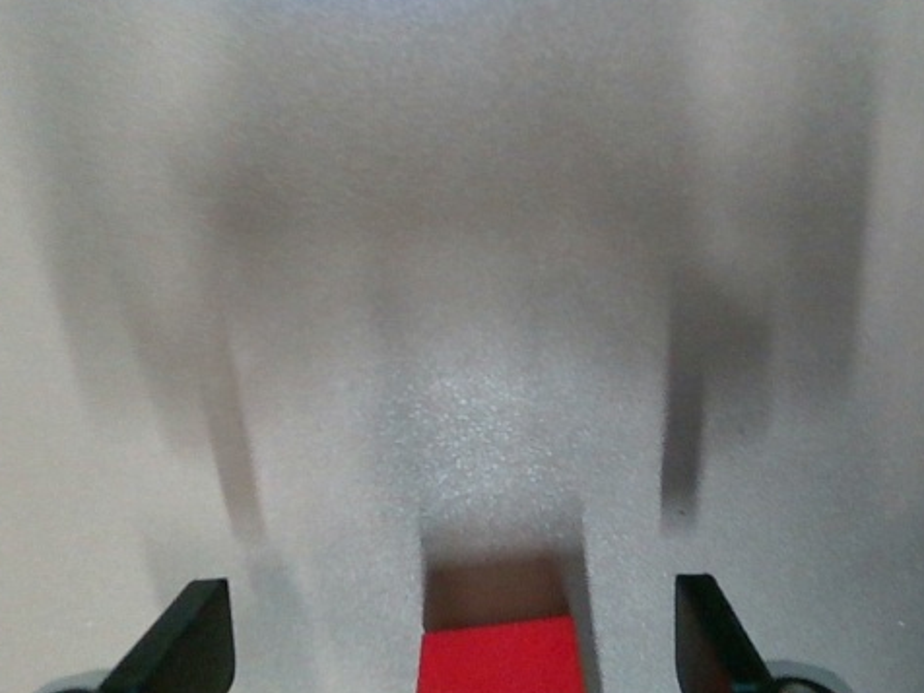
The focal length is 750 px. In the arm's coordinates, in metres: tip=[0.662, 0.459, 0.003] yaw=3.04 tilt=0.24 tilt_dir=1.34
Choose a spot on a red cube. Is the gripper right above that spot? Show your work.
Red cube: pixel (495, 692)
Going straight down, the gripper lands at: (455, 575)
Offset right in the picture ≈ 0.010 m
Offset up in the picture ≈ -0.010 m
Picture right, in the arm's axes = (cos(yaw), sin(yaw)) = (cos(3.04), sin(3.04)) = (-0.995, 0.101)
Picture up, in the arm's axes = (-sin(yaw), cos(yaw)) = (-0.101, -0.995)
Move = offset right · picture right + offset up · picture up = 0.010 · (-0.995, 0.101) + (-0.010) · (-0.101, -0.995) = (-0.009, 0.011) m
Target = tip + move = (0.662, 0.459) + (-0.009, 0.011) = (0.653, 0.470) m
Distance to move = √((-0.009)² + 0.011²) = 0.014 m
Lined up (within 0.02 m)? 0.014 < 0.02, so yes
